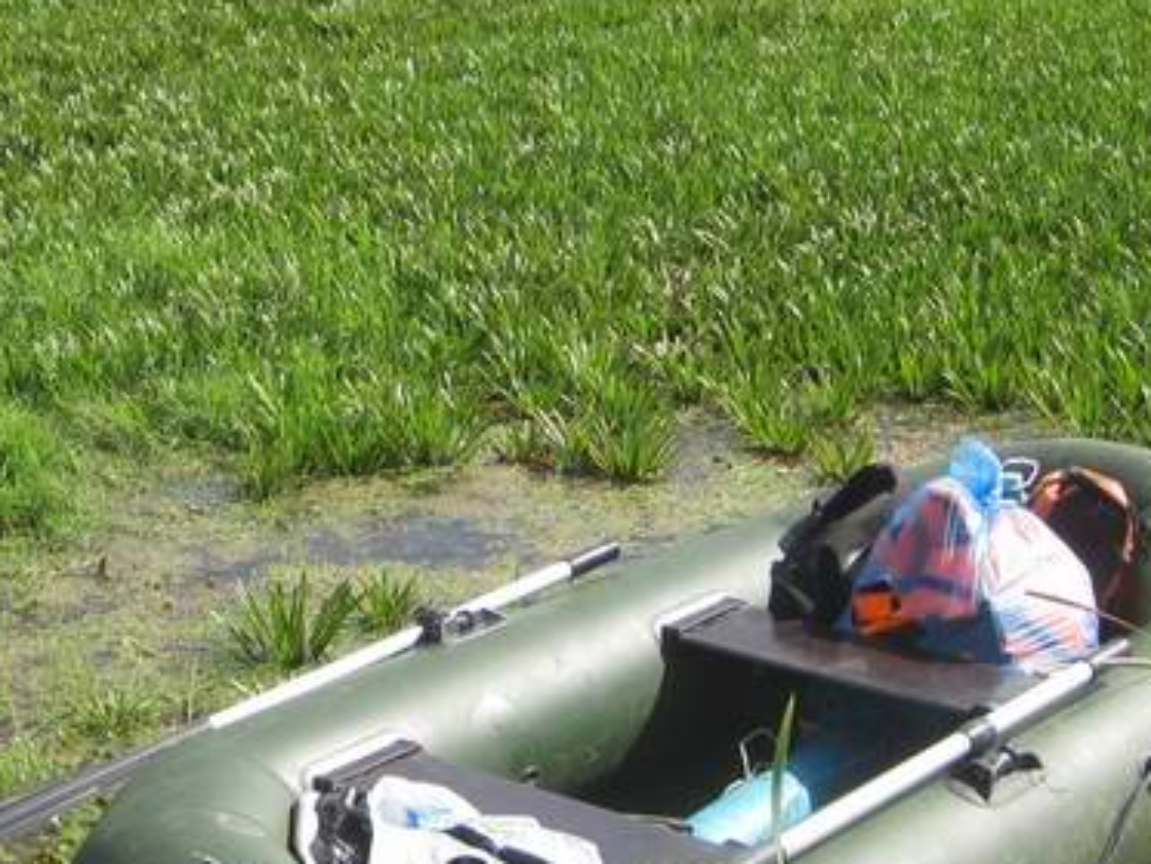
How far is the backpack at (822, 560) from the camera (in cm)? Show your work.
Endpoints: (874, 462), (806, 626)
Actual size ~ 31.3 cm
Apparent size = sqrt((874 - 806)**2 + (626 - 462)**2) = 178 px
Focal length ~ 2350 px
Depth = focal length * actual size / apparent size = 2350 * 31.3 / 178 = 413.2 cm
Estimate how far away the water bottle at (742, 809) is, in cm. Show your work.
Endpoints: (692, 835), (808, 786)
Actual size ~ 20.4 cm
Apparent size = sqrt((808 - 692)**2 + (835 - 786)**2) = 126 px
Depth = focal length * actual size / apparent size = 2350 * 20.4 / 126 = 380.5 cm
